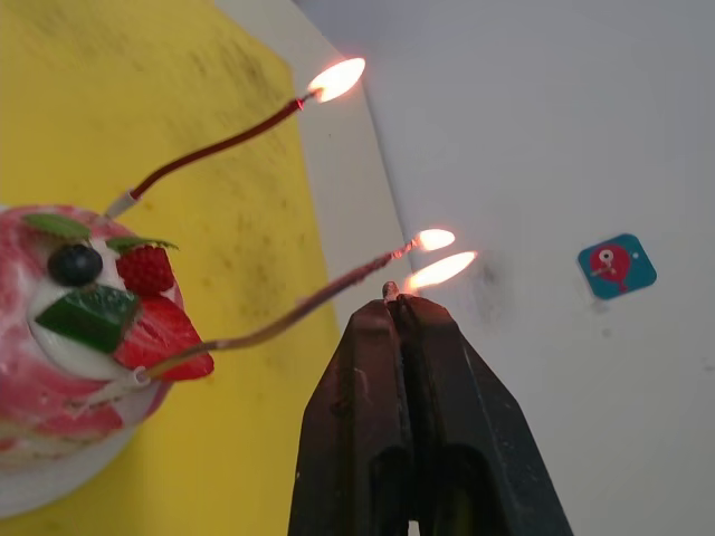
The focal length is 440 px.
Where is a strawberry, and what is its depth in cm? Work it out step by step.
Pixel: (142, 267)
Edges: (137, 248), (153, 295)
Apparent size = √((153 - 137)² + (295 - 248)²) = 50 px
Physical size ≈ 1.7 cm
Depth = focal length × physical size / apparent size = 440 × 1.7 / 50 = 15.0 cm
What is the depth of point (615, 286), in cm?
56.4
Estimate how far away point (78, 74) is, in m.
0.27
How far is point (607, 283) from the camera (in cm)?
57.0
